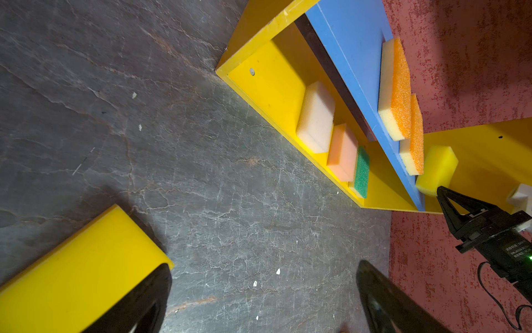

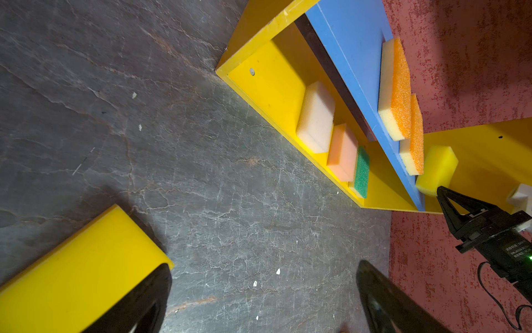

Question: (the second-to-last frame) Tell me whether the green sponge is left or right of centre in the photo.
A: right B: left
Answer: A

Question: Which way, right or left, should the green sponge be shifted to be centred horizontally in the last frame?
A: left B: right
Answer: A

